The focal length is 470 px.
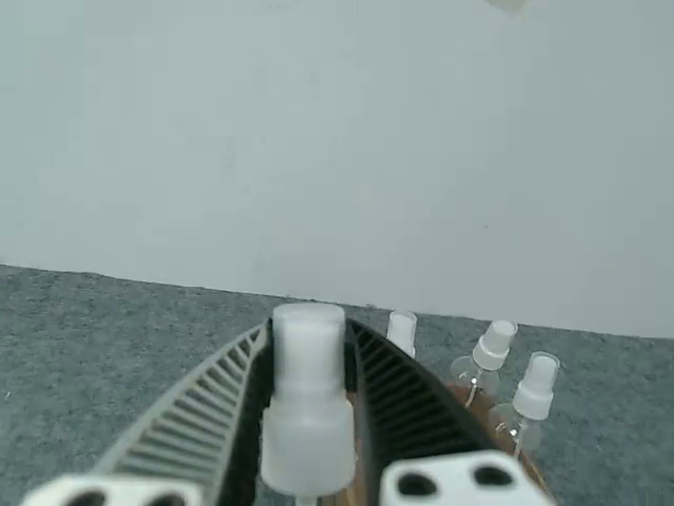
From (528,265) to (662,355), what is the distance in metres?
0.210

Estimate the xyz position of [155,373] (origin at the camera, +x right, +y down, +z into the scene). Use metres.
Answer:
(-0.141, 0.091, 0.372)

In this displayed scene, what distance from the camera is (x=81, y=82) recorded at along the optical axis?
1.255 feet

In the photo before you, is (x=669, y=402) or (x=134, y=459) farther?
(x=669, y=402)

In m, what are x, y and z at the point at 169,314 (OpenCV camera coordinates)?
(-0.150, 0.052, 0.428)

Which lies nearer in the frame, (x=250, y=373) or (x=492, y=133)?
(x=250, y=373)

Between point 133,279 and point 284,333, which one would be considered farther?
point 133,279

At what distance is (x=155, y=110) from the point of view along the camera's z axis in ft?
1.313

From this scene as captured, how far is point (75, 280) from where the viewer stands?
1.432ft

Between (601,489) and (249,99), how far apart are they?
17.06 inches

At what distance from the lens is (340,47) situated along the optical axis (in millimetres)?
393

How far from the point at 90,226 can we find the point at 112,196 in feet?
0.125

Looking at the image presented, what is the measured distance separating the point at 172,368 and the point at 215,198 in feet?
0.518

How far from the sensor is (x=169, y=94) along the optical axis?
0.395 meters

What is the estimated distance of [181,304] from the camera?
44.3cm

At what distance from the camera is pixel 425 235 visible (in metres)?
0.492

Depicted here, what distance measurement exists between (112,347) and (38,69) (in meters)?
0.227

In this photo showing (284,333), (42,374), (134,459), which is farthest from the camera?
(42,374)

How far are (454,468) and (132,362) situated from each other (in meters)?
0.355

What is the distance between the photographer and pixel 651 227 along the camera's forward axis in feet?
1.695

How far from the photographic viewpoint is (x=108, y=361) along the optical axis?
1.220ft

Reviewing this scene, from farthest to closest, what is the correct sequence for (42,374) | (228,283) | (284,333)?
(228,283), (42,374), (284,333)

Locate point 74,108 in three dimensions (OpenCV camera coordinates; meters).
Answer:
(-0.215, -0.122, 0.392)
